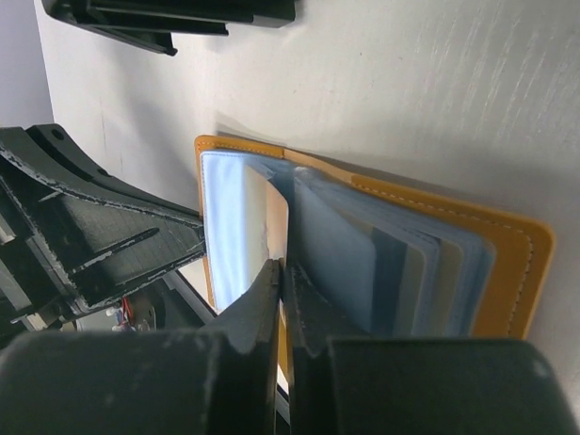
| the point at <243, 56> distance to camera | 171 mm. |
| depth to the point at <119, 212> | 193 mm. |
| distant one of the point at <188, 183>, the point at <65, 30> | The point at <65, 30>. |
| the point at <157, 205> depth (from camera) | 198 mm. |
